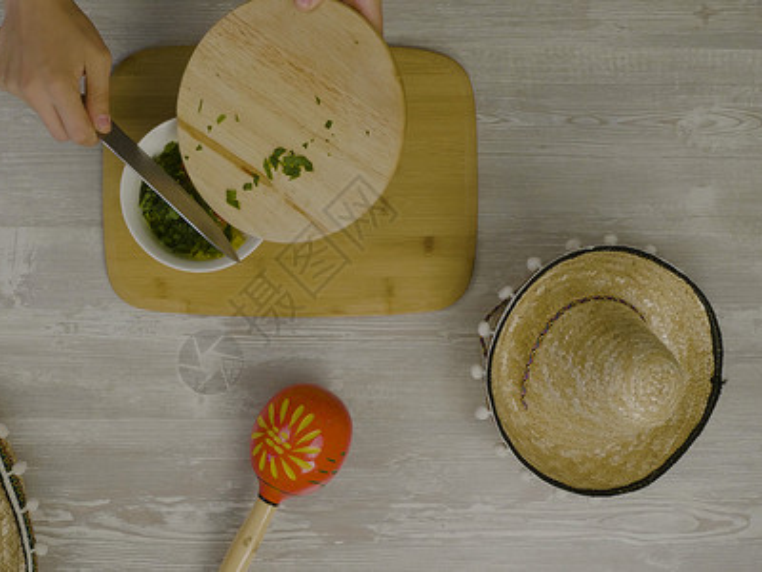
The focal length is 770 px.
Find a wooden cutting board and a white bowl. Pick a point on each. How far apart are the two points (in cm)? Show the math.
Wooden cutting board: pixel (340, 262), depth ≈ 78.6 cm
White bowl: pixel (141, 225), depth ≈ 71.8 cm
Gap in the image plane ≈ 19.3 cm
Depth gap = 78.6 - 71.8 = 6.8 cm
Distance = √(gap in the image plane² + depth gap²) = √(19.3² + 6.8²) = 20.5 cm
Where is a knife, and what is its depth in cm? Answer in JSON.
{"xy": [168, 189], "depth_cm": 67.8}
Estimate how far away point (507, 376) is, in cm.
71.6
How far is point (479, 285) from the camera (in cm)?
80.9
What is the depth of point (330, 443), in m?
0.74
